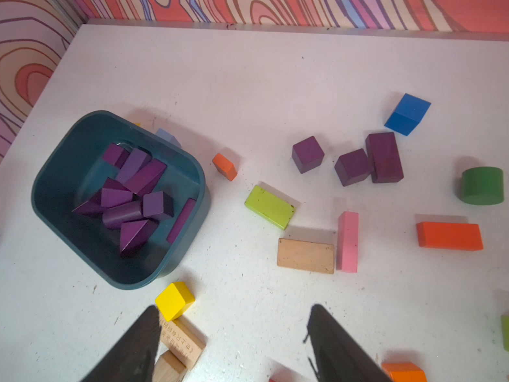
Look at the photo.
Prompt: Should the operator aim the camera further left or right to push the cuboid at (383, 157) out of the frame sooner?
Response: Left.

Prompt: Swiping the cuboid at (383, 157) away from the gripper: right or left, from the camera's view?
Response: Right.

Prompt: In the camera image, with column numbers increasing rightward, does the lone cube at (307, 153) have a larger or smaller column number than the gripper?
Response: Larger.

